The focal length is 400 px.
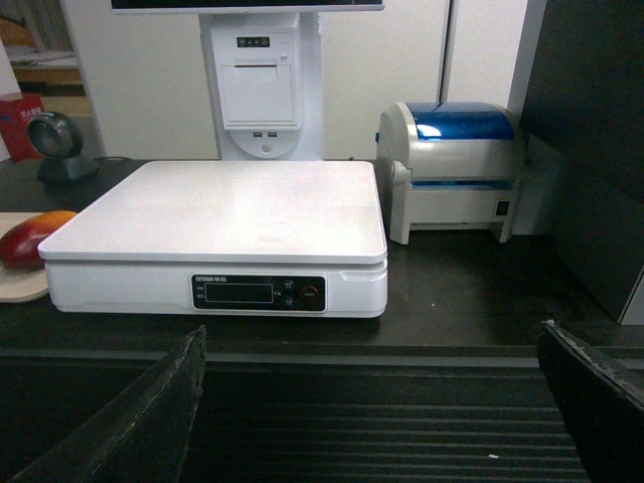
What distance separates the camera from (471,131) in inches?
20.56

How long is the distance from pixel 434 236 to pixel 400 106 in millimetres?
197

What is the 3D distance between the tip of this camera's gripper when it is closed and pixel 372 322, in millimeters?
341

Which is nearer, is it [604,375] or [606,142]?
[604,375]

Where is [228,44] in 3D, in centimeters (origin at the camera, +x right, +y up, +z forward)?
(-14.5, 30.1, 58.8)

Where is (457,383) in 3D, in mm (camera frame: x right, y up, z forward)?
(137, -142, 431)

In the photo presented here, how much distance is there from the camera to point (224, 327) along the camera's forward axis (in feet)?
1.401

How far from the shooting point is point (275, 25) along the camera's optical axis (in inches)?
22.70

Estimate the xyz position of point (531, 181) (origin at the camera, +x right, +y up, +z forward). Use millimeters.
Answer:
(275, 94, 545)

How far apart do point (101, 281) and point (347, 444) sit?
328 millimetres

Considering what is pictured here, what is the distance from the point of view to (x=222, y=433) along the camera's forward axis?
0.473m

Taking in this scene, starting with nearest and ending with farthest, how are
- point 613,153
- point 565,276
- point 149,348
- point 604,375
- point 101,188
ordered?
point 604,375, point 613,153, point 149,348, point 565,276, point 101,188

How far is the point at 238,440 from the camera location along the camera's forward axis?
0.479 meters

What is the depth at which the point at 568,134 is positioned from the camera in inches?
16.87

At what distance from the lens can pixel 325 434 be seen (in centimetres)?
47.0

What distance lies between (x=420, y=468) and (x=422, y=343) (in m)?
0.192

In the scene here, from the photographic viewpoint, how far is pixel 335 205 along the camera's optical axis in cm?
48.3

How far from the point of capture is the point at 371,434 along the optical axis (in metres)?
0.468

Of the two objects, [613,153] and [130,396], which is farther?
[613,153]

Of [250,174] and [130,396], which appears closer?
[130,396]

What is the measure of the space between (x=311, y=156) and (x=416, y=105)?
0.671 ft

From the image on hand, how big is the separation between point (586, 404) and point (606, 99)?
1.245ft

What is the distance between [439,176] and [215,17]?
1.273ft

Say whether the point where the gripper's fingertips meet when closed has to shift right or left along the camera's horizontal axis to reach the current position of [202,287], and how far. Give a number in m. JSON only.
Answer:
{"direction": "left", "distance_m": 0.133}

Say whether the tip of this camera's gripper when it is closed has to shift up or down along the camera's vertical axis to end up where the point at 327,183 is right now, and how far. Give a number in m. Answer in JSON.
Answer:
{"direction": "up", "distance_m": 0.114}

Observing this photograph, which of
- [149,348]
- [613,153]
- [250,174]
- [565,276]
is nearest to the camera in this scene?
[613,153]

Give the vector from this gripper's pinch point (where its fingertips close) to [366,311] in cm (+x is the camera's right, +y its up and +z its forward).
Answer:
(3.0, -3.8, 30.9)
